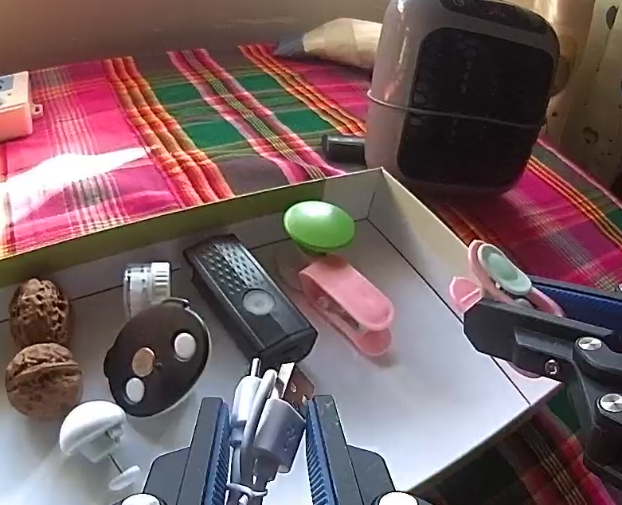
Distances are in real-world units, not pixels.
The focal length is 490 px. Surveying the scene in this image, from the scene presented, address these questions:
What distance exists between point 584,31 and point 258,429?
0.517 meters

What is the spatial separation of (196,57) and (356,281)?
340mm

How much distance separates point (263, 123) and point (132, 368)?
0.239 metres

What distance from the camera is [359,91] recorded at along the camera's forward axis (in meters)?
0.438

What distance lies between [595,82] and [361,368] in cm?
82.2

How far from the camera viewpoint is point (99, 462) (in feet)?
0.496

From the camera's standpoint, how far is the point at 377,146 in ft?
0.955

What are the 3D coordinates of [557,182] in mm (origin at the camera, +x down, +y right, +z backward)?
(-61, 210, -377)

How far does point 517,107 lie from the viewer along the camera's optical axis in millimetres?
271

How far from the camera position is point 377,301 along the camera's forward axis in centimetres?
20.2

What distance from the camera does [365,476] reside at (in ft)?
0.283

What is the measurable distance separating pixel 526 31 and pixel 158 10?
39.4cm

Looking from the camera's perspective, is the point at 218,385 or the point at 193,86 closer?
the point at 218,385

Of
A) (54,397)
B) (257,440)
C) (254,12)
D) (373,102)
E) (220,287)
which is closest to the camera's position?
(257,440)

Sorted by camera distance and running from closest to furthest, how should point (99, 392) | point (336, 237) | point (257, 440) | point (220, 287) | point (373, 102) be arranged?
1. point (257, 440)
2. point (99, 392)
3. point (220, 287)
4. point (336, 237)
5. point (373, 102)

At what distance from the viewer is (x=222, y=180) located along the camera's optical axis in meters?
0.290

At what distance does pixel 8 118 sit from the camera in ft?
0.949

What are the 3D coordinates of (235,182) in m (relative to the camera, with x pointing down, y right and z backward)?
(-0.043, -0.045, -0.290)

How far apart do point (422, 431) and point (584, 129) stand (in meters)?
0.858

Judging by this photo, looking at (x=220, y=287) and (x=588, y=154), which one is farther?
(x=588, y=154)

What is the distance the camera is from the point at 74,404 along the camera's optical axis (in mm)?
157

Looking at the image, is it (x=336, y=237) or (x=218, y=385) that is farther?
(x=336, y=237)

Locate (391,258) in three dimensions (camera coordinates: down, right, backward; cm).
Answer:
(0.3, 4.3, -25.9)
